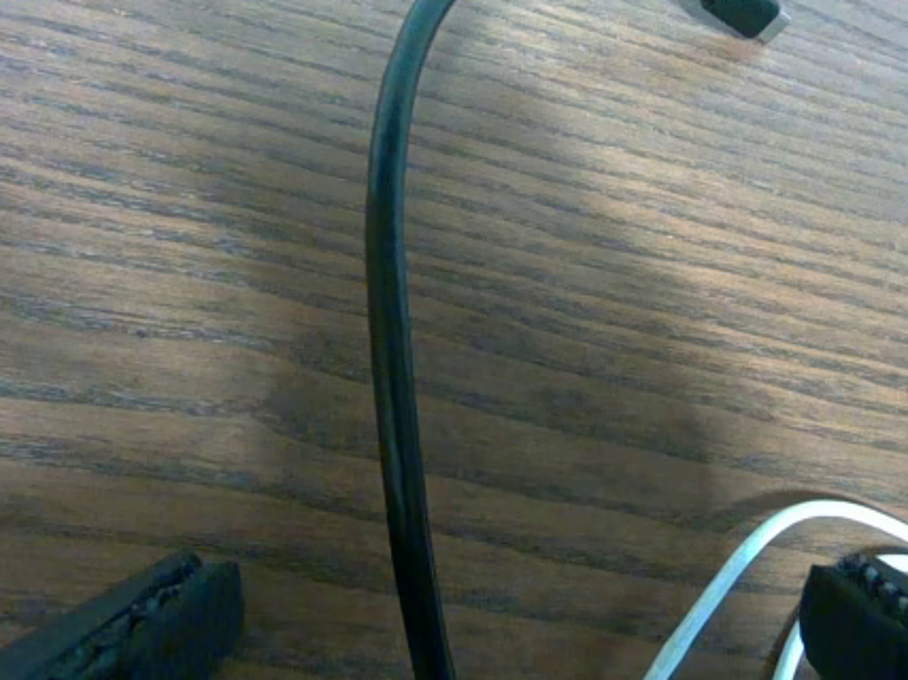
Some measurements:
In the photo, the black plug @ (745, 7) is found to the right of the gripper.
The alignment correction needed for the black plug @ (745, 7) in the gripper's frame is 6 cm to the right and 7 cm up.
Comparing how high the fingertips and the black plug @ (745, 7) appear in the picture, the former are lower.
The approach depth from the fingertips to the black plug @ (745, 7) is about 12 cm.
